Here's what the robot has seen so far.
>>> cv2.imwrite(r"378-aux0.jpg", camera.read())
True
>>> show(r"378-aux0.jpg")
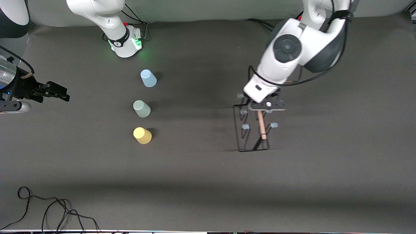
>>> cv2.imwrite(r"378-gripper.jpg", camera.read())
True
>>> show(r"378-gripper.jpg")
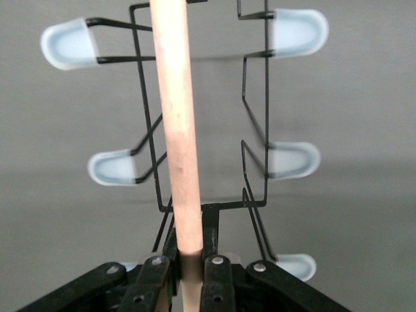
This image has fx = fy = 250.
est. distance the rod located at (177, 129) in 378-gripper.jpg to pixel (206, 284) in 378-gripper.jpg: 6.2 cm
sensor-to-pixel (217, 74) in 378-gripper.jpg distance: 39.8 cm
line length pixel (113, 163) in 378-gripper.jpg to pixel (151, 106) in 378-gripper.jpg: 28.1 cm
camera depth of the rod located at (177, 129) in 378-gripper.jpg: 10.8 cm
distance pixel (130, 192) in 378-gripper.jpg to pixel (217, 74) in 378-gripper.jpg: 24.7 cm
